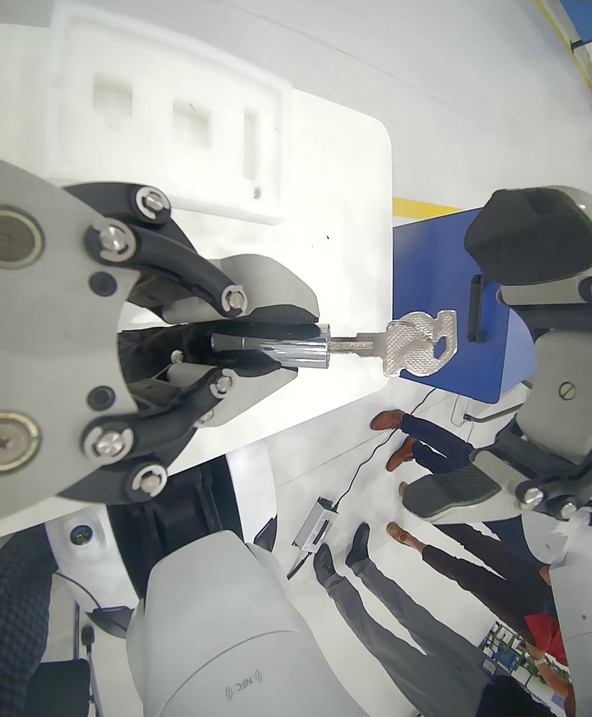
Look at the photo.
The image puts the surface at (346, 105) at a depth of 117.9cm.
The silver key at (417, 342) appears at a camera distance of 11.2cm.
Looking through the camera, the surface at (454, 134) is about 163.8cm away.
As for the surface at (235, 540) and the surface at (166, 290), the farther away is the surface at (235, 540).
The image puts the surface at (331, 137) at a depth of 48.3cm.
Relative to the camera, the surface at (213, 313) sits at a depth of 8.1cm.
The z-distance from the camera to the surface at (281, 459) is 133.2cm.
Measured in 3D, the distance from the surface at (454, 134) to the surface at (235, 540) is 236.7cm.
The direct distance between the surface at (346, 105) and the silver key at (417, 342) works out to 154.4cm.
